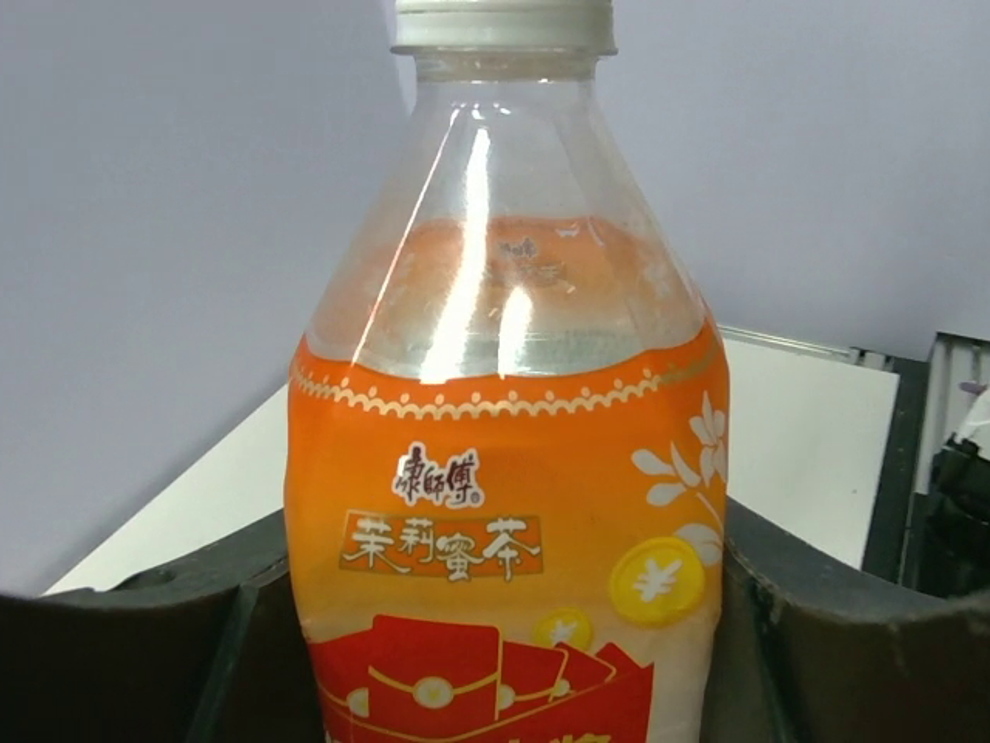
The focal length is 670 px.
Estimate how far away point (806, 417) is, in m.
0.737
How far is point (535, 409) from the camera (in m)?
0.075
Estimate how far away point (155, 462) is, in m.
0.738
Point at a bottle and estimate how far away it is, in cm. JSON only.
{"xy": [508, 409], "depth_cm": 7.5}
